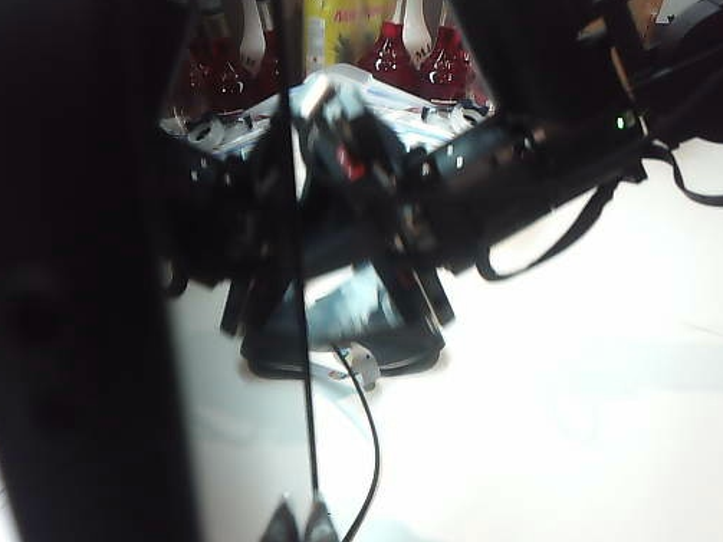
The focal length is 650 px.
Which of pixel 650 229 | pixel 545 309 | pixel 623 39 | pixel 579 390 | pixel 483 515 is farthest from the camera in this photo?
pixel 650 229

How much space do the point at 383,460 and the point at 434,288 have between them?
0.546ft

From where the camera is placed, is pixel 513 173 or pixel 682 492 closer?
pixel 513 173

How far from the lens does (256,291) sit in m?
0.315

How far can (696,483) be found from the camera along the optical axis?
0.464 m

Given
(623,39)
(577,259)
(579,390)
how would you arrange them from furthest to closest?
(577,259)
(579,390)
(623,39)

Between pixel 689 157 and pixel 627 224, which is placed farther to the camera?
pixel 689 157

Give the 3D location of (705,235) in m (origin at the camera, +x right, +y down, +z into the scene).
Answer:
(0.439, -0.046, 0.854)

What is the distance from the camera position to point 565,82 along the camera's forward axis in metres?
0.281

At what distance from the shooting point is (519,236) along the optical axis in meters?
0.786

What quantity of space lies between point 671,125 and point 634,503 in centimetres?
27.8

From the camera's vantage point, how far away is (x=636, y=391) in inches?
21.66

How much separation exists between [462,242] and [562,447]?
250 mm

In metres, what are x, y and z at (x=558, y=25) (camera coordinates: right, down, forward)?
(0.081, -0.102, 0.273)

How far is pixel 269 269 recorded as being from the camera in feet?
1.023

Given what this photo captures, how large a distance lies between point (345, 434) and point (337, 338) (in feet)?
0.514

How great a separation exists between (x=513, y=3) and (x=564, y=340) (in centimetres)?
39.5

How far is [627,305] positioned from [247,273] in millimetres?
488

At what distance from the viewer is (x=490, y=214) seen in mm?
299

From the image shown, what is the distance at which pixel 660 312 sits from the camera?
2.196 feet

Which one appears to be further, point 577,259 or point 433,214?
point 577,259

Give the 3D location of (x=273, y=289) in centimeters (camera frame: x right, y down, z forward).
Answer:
(-4.2, 0.9, 31.4)

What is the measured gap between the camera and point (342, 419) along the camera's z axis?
483 mm
